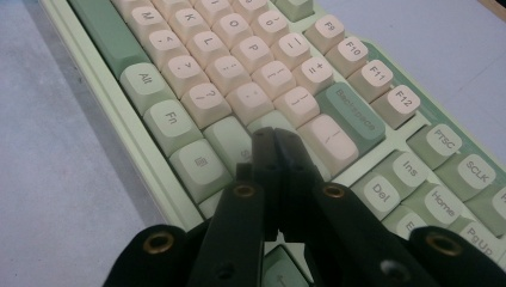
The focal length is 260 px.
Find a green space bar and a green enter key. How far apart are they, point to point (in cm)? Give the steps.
Green space bar: at (122, 52), depth ~ 12.0 cm
Green enter key: at (341, 104), depth ~ 12.5 cm
Offset in the image plane ~ 10.6 cm
Depth offset = 12.5 - 12.0 = 0.5 cm
Distance = sqrt(offset in the image plane**2 + depth offset**2) = sqrt(10.6**2 + 0.5**2) = 10.6 cm
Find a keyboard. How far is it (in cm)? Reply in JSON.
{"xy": [204, 71], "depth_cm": 12.9}
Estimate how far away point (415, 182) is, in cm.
11.3
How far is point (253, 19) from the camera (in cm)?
14.4
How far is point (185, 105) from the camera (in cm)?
11.7
